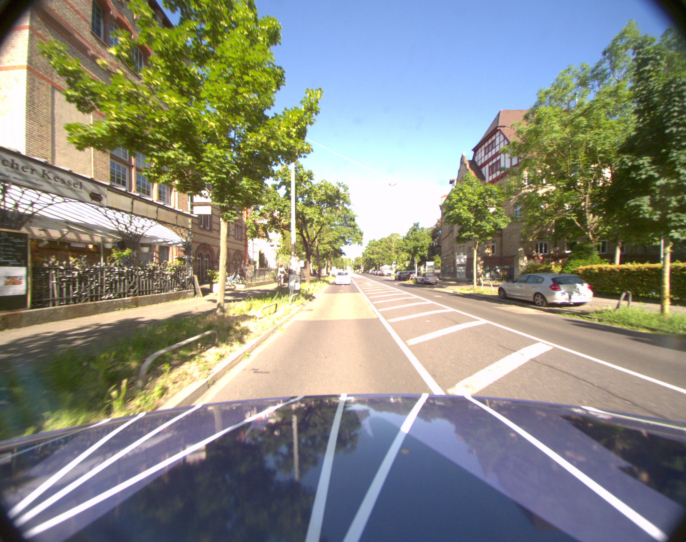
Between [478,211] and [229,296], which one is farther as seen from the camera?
[478,211]

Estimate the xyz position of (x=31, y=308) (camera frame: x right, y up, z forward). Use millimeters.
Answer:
(-6955, -766, 5362)

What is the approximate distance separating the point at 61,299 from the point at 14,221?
196 centimetres

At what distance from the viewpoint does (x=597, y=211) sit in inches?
325

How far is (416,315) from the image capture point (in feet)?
27.9

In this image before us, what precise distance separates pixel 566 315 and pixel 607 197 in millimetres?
4155

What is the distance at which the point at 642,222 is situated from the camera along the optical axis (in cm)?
701

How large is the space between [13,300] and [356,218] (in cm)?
3923

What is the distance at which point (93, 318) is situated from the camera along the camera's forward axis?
6.56 meters

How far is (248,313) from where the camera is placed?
26.8 ft

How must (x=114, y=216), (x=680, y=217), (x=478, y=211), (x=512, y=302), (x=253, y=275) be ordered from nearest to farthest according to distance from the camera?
(x=680, y=217) → (x=114, y=216) → (x=512, y=302) → (x=478, y=211) → (x=253, y=275)

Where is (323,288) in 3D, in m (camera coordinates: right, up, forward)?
(-1.79, -1.22, 20.17)

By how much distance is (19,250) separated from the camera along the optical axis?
16.7ft

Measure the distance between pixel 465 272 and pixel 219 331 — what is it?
3042 centimetres

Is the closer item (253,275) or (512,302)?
(512,302)

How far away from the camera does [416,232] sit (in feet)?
98.3

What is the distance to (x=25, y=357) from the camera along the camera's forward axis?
12.7 feet

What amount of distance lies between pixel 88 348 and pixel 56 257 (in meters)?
7.93

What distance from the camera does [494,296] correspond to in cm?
1450

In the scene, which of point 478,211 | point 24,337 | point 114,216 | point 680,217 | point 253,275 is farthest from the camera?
point 253,275

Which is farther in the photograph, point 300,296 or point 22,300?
point 300,296

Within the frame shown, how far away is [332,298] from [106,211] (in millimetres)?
10489

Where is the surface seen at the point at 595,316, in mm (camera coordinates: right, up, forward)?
(8440, -1440, 8106)
